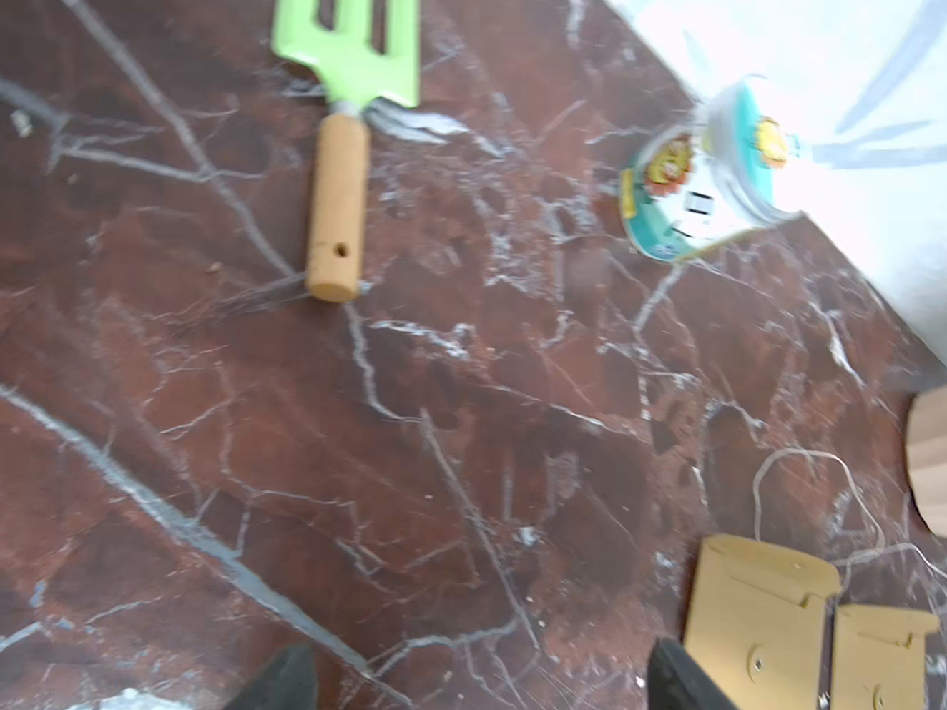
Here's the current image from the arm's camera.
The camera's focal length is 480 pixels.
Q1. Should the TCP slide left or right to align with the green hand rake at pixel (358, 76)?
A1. left

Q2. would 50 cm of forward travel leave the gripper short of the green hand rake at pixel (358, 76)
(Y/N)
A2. N

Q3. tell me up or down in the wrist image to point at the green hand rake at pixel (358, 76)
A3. up

